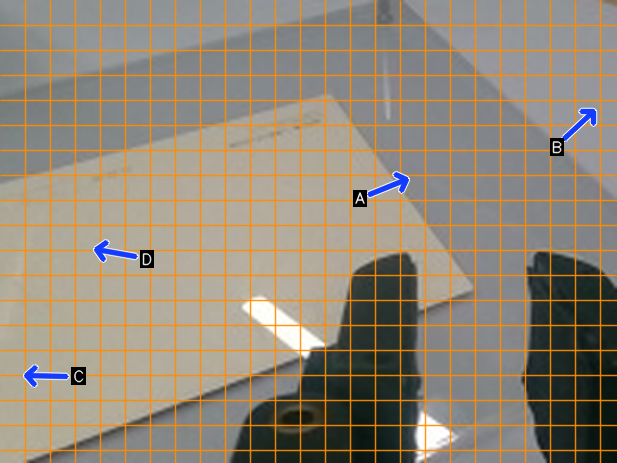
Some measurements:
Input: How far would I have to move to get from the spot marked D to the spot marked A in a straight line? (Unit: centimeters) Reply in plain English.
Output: Around 11.8 centimeters, point to point.
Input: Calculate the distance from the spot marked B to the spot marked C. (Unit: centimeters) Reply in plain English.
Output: roughly 24.5 centimeters
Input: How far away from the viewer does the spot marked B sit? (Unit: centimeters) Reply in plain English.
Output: Looks like 28.6 centimeters.
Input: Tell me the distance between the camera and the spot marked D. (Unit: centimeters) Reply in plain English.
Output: Around 25.2 centimeters.
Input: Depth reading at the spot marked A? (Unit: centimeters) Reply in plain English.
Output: It's 26.5 centimeters away.
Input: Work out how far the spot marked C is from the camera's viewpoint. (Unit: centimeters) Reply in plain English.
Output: 21.4 centimeters, roughly.
